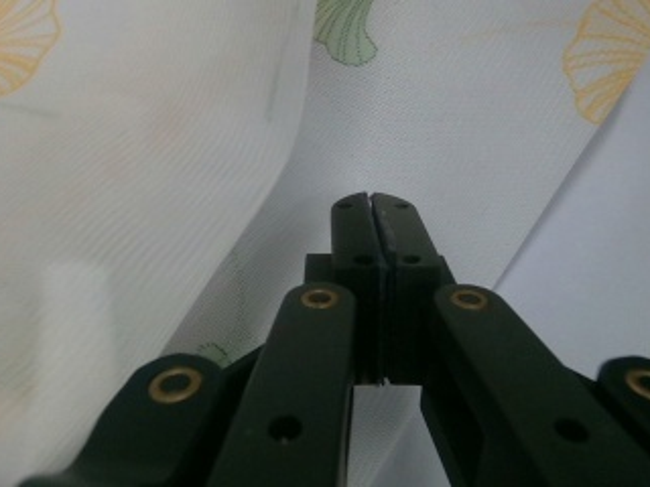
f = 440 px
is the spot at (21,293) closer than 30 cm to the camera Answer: Yes.
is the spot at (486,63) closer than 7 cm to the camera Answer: No.
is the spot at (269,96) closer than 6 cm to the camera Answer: No.
